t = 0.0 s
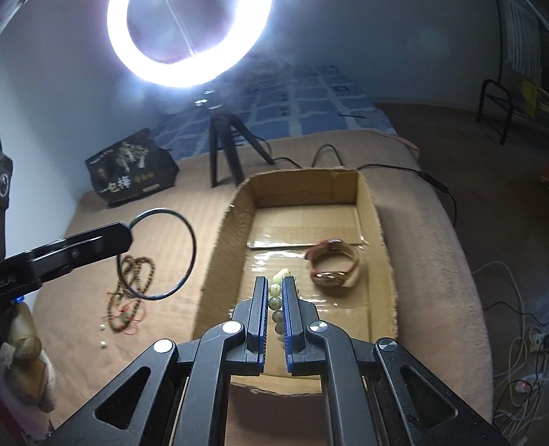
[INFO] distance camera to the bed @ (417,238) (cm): 26.1
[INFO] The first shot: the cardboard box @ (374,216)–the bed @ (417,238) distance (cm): 9.6
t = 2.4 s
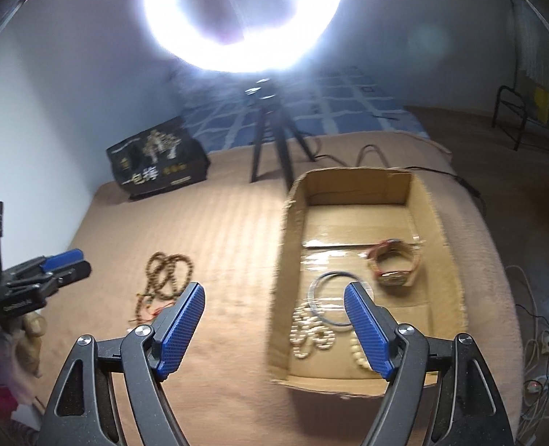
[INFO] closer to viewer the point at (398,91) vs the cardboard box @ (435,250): cardboard box @ (435,250)
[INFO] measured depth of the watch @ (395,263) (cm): 24.1
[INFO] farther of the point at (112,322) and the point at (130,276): point at (130,276)
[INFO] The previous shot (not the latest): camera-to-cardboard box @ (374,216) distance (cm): 23.0
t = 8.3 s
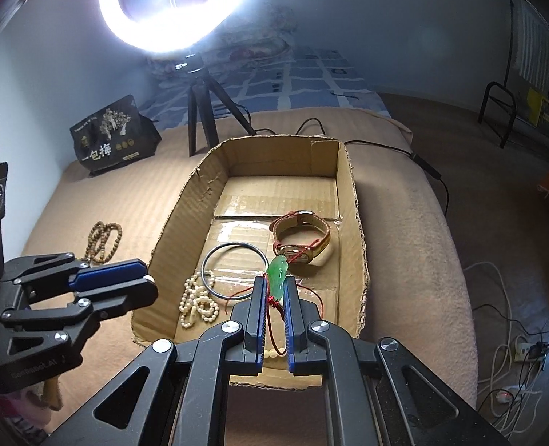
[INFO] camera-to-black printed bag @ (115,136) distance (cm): 38.5
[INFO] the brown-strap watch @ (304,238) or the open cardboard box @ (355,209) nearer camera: open cardboard box
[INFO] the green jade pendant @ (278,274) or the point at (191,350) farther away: green jade pendant @ (278,274)
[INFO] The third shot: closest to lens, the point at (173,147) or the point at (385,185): point at (385,185)
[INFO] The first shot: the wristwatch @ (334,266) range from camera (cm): 26.0
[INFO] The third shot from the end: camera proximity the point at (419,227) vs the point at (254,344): point at (254,344)
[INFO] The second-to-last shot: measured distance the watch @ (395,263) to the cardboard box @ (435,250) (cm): 5.5
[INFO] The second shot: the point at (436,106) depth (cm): 117.6
